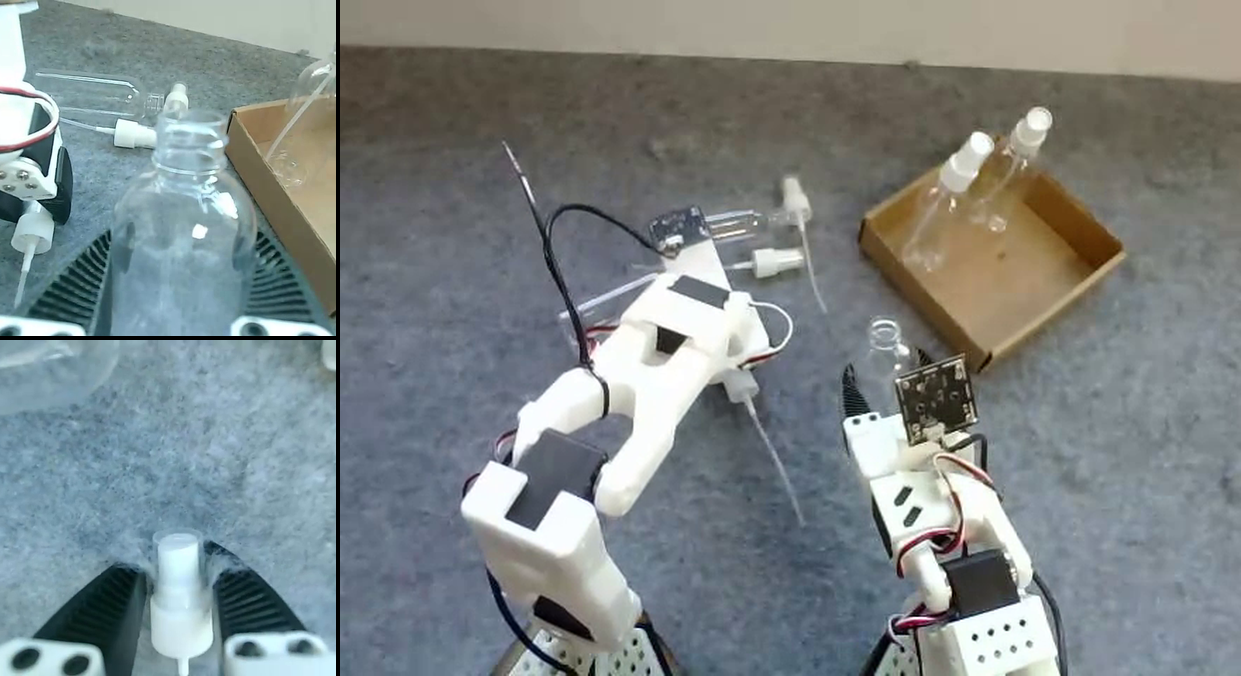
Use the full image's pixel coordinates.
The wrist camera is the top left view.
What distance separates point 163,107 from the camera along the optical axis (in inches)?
12.34

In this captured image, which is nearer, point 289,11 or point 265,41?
point 289,11

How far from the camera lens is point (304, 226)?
7.40 inches

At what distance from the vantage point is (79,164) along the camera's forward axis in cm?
25.5

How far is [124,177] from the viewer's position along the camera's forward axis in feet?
0.81

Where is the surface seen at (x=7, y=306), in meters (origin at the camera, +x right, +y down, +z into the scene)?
(-0.091, 0.078, 0.179)

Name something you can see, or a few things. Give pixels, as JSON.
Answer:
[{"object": "clear bottle", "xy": [182, 203]}]

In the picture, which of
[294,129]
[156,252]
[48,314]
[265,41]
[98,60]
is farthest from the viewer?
[265,41]

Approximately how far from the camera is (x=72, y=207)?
0.742ft

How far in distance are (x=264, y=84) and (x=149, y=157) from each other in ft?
0.57

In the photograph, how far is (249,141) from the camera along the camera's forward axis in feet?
0.75

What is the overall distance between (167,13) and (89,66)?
0.15 metres

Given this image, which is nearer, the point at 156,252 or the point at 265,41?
the point at 156,252

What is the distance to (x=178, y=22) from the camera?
433 mm

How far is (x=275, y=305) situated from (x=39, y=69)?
0.34 meters

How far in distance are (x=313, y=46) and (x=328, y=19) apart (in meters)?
0.04

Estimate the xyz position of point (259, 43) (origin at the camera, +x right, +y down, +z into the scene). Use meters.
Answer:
(0.120, -0.163, 0.415)

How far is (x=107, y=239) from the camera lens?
13.1 cm
